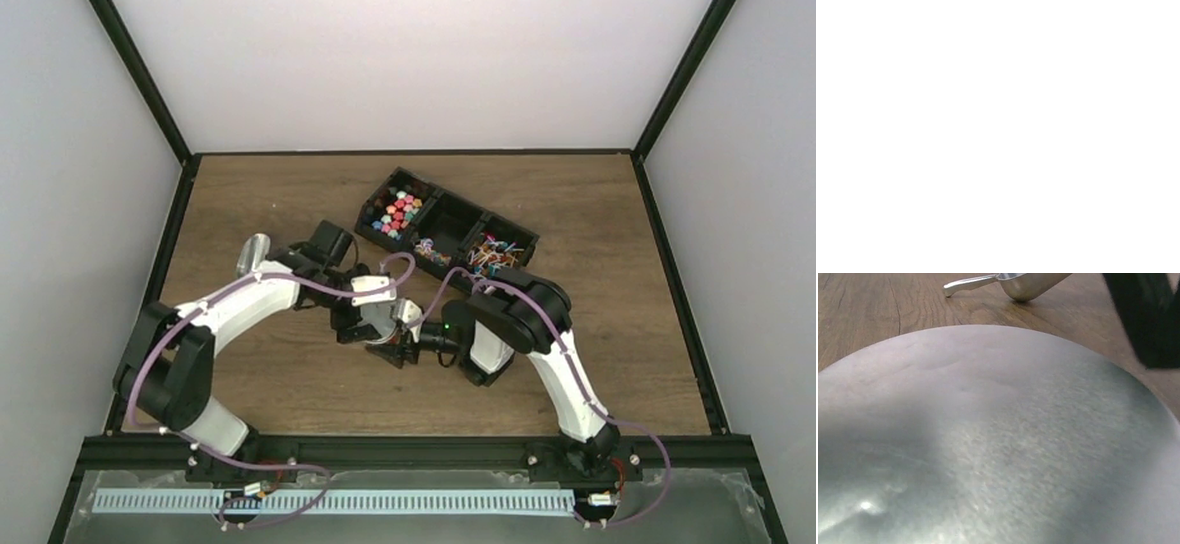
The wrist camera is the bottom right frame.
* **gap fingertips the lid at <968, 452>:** 0.049 metres.
